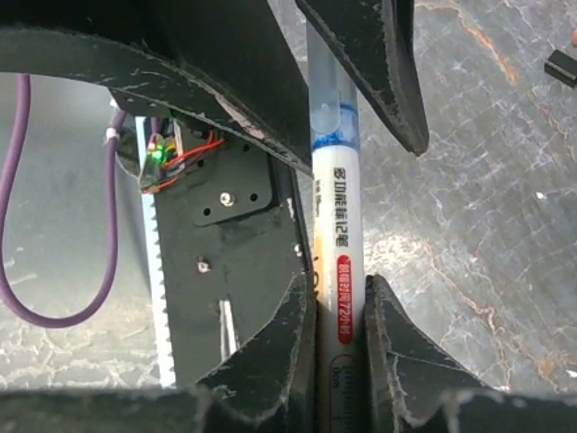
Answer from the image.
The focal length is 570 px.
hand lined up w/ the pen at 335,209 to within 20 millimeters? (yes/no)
no

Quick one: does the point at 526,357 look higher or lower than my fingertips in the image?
lower

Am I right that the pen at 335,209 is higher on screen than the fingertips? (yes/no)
yes

